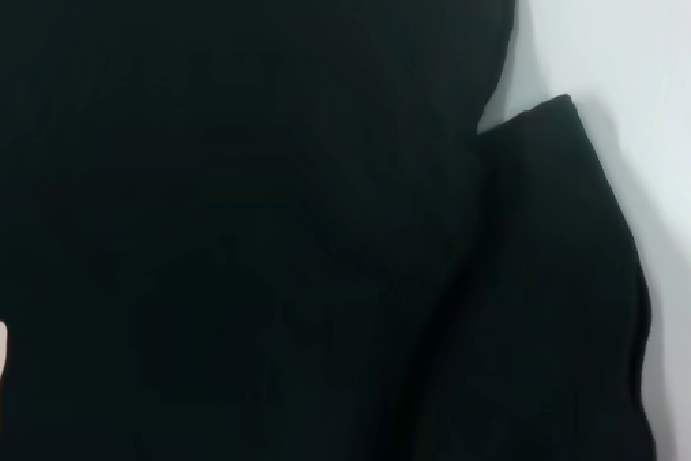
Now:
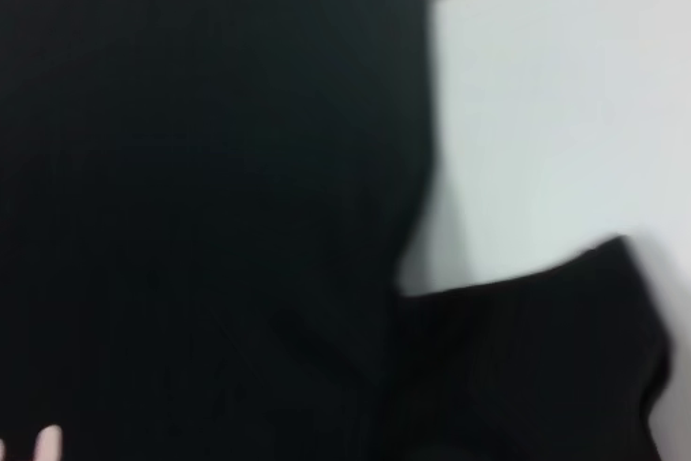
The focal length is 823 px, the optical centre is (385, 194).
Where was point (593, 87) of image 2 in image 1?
out of view
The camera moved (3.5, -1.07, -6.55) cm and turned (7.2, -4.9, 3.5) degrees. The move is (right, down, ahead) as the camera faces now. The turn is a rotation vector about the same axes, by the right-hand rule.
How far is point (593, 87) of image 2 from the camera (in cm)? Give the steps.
In image 1: out of view, so can't triangulate
Depth by eye: about 31.1 cm
